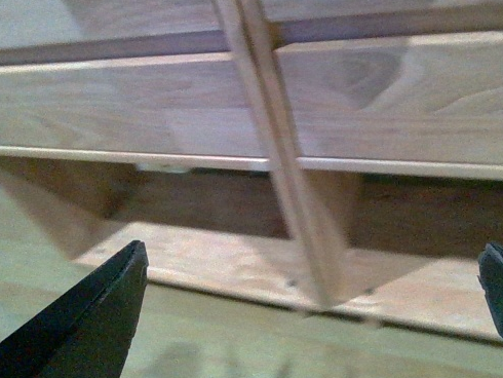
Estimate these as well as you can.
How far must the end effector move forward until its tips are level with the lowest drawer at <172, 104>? approx. 338 mm
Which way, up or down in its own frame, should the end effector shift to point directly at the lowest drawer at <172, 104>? down
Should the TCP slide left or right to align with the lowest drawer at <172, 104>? left
